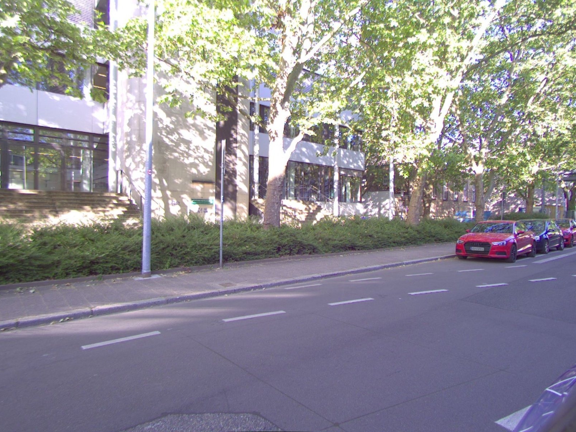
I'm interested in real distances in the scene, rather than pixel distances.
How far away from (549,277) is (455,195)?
4947cm

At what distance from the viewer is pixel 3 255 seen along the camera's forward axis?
645 centimetres

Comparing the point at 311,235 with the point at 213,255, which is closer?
the point at 213,255

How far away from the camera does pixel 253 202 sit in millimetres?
20924

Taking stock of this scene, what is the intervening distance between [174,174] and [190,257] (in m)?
8.92

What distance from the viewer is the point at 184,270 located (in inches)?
336

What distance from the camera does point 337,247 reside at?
12668 mm

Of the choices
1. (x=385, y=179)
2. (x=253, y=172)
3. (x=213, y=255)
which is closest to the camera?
(x=213, y=255)

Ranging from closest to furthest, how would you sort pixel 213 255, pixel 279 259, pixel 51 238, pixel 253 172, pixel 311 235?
pixel 51 238, pixel 213 255, pixel 279 259, pixel 311 235, pixel 253 172

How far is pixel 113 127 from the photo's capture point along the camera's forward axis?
15.8 meters

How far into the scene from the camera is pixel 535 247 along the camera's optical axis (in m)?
14.2

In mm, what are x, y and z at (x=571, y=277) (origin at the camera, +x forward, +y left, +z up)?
(9106, -6911, -1430)

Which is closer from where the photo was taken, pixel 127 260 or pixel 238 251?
pixel 127 260

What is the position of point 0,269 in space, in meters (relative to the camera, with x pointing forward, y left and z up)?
(6.29, 5.25, -0.94)

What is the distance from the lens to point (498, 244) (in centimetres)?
1230

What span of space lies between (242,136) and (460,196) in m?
46.5

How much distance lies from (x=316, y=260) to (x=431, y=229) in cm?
864

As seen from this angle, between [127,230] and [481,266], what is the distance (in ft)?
33.1

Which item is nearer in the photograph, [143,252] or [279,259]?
[143,252]

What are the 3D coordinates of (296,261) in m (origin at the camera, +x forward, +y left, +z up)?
(10.62, -0.23, -1.29)

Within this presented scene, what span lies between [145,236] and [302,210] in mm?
13197

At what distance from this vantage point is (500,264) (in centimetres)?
1181

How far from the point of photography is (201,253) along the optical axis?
29.8ft
